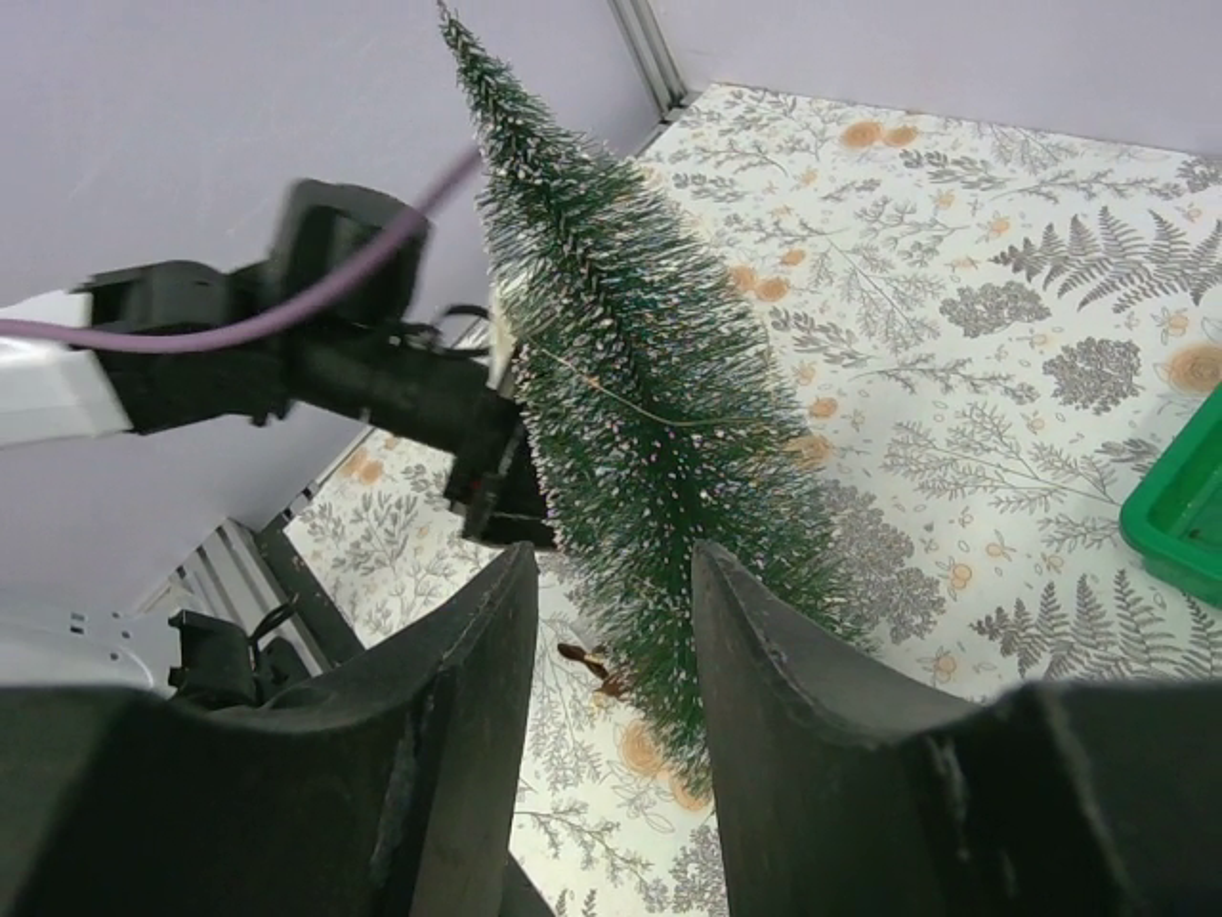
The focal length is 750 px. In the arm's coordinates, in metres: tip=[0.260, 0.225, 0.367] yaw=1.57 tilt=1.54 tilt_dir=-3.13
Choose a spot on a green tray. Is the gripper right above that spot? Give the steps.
Green tray: at (1173, 511)
Where the gripper would land: (885, 869)
Error right in the image: about 0.197 m
Error up in the image: about 0.156 m
Image right, in the arm's axes = (cos(yaw), sin(yaw)) = (cos(1.57), sin(1.57)) = (0.001, 1.000)
Image up, in the arm's axes = (-sin(yaw), cos(yaw)) = (-1.000, 0.001)
Move = error right * image right + error up * image up = 0.197 * (0.001, 1.000) + 0.156 * (-1.000, 0.001) = (-0.156, 0.197) m
New position = tip + move = (0.260, 0.225) + (-0.156, 0.197) = (0.104, 0.422) m
Length of the move = sqrt((-0.156)^2 + 0.197^2) = 0.251 m
Lined up (within 0.02 m)? 0.251 >= 0.02, so no
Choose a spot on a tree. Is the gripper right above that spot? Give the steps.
Tree: at (663, 425)
Where the gripper would land: (885, 869)
Error right in the image: about -0.010 m
Error up in the image: about 0.094 m
Image right, in the arm's axes = (cos(yaw), sin(yaw)) = (cos(1.57), sin(1.57)) = (0.001, 1.000)
Image up, in the arm's axes = (-sin(yaw), cos(yaw)) = (-1.000, 0.001)
Move = error right * image right + error up * image up = -0.010 * (0.001, 1.000) + 0.094 * (-1.000, 0.001) = (-0.094, -0.010) m
New position = tip + move = (0.260, 0.225) + (-0.094, -0.010) = (0.166, 0.215) m
Length of the move = sqrt((-0.094)^2 + (-0.010)^2) = 0.095 m
Lined up (within 0.02 m)? 0.095 >= 0.02, so no
